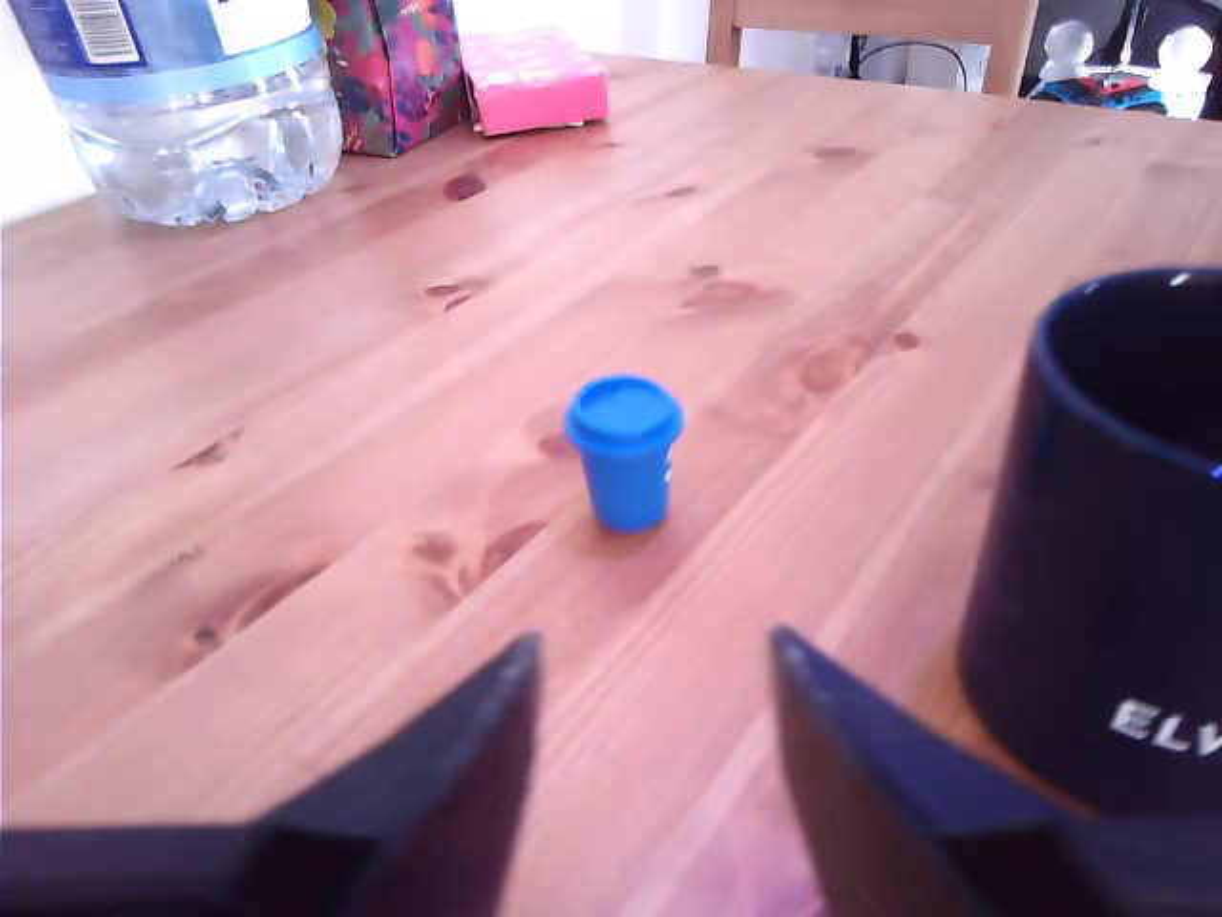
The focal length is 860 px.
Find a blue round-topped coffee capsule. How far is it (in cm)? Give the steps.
Pixel: (621, 421)
Opposite edges: (605, 524), (632, 378)
Size in pixels = √((632 − 605)² + (524 − 378)²) = 148 px
True size ≈ 4.8 cm
Depth = focal length × true size / size in pixels = 860 × 4.8 / 148 = 27.9 cm
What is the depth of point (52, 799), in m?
0.213
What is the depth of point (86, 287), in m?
0.452
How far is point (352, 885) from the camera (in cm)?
6.6
